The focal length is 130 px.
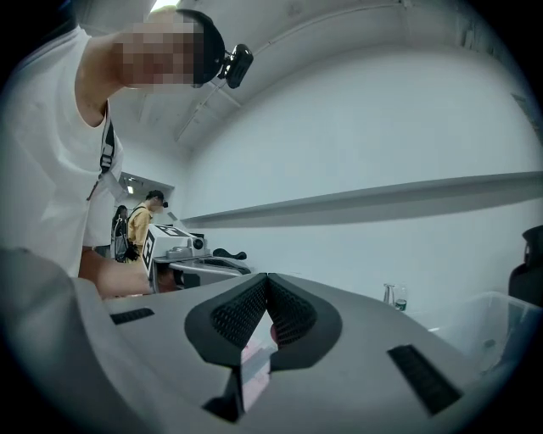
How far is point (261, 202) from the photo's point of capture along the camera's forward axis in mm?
983

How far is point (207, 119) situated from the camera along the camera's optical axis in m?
1.759

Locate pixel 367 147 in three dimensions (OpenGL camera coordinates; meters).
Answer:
(0.555, 0.373, -0.576)

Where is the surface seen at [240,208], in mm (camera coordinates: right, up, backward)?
(-264, 42, -1132)

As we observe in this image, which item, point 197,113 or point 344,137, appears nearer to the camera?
point 344,137

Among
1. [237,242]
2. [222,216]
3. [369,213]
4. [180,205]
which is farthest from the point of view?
[180,205]

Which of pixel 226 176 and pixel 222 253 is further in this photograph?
pixel 226 176

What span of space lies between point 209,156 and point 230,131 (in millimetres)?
505

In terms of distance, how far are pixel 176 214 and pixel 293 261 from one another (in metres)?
2.398

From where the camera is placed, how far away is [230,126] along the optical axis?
1.601m

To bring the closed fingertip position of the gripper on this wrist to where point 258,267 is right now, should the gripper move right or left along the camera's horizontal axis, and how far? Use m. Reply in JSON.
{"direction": "left", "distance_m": 0.096}

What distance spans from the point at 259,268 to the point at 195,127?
2579mm

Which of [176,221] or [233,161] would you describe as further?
[176,221]

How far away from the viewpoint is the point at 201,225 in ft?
6.192

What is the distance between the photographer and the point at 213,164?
164.5 cm

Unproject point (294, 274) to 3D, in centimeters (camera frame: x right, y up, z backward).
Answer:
(18.3, -44.7, -88.2)

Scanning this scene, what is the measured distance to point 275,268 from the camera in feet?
3.245

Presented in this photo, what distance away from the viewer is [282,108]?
41.24 inches

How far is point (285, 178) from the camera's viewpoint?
34.97 inches

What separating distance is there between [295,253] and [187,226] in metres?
2.299

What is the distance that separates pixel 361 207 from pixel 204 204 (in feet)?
5.521

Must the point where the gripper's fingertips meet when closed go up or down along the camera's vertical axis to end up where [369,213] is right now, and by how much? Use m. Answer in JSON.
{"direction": "up", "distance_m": 0.055}

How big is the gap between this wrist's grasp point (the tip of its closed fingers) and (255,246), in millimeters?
1081

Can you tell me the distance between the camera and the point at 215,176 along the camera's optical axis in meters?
1.544

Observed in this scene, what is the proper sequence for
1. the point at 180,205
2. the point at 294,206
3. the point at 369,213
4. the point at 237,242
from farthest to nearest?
the point at 180,205 > the point at 237,242 > the point at 294,206 > the point at 369,213

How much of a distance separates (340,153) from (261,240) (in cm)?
90.3

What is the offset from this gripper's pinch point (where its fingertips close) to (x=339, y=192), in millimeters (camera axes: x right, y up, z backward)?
(392, 167, -544)
